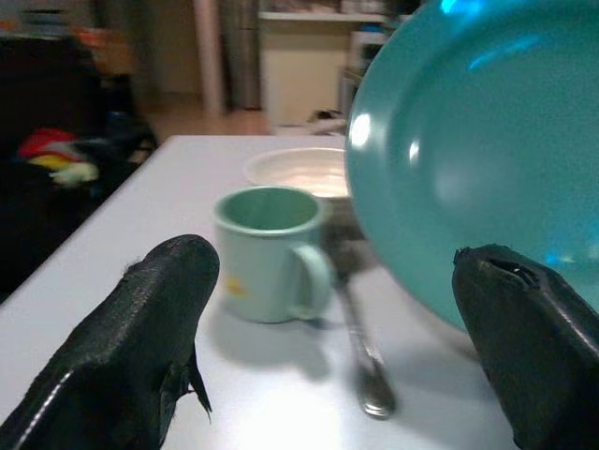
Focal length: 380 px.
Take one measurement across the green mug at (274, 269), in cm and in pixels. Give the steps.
Physical size ~ 10.7 cm
Edge pixels: (270, 187), (278, 322)
Apparent size = sqrt((278 - 270)**2 + (322 - 187)**2) = 135 px
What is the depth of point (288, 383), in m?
0.241
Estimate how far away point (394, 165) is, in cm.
23.2
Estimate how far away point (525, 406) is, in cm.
7.1
